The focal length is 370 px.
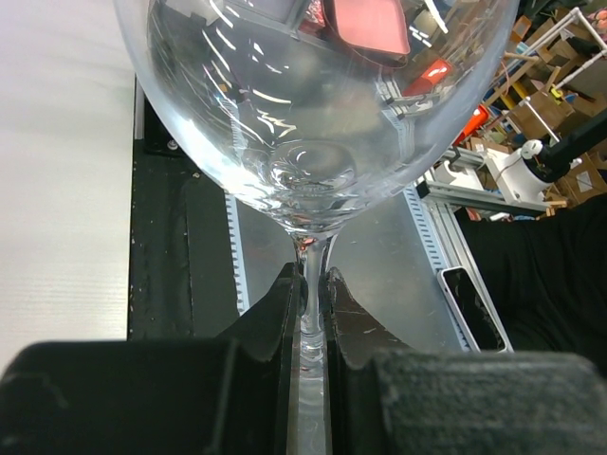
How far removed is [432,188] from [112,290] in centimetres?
57.8

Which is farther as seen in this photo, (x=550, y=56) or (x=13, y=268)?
(x=550, y=56)

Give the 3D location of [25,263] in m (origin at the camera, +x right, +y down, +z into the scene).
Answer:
(-0.269, 0.034, 0.348)

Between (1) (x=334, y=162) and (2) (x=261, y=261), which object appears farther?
(2) (x=261, y=261)

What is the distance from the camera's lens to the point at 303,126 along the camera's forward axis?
3.86 inches

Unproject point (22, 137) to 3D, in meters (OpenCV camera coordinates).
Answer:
(-0.318, -0.100, 0.408)

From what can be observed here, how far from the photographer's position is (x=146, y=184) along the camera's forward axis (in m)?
0.45

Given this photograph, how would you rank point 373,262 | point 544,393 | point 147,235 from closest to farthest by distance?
1. point 544,393
2. point 147,235
3. point 373,262

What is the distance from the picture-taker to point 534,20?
3586mm

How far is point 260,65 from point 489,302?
2.209 ft

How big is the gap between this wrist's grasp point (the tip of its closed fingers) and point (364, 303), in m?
0.39

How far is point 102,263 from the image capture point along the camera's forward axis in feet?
1.26

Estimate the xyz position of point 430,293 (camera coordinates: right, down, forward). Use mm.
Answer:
(197, 106, 599)

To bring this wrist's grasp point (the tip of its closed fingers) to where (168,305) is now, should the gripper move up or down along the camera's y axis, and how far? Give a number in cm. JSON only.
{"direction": "down", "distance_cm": 6.3}

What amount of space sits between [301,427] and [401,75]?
392mm

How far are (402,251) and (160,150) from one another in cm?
40.0

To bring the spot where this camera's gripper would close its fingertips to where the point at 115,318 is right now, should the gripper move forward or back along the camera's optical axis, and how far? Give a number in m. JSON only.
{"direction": "forward", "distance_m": 0.213}

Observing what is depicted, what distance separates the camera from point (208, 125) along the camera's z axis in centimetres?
10.0

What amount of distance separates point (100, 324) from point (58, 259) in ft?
0.26

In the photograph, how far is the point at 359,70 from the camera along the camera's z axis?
91 millimetres

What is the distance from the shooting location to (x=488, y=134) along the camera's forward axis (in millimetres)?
2892

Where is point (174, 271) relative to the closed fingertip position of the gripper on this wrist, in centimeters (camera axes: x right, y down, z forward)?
(-14.9, 2.9, 26.2)

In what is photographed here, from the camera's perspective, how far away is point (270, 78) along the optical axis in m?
0.09

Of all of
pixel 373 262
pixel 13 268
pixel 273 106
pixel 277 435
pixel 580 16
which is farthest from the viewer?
pixel 580 16

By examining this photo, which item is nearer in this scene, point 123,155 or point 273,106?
point 273,106

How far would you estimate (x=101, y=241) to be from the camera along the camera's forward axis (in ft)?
1.29

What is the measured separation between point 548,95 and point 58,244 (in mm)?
2869
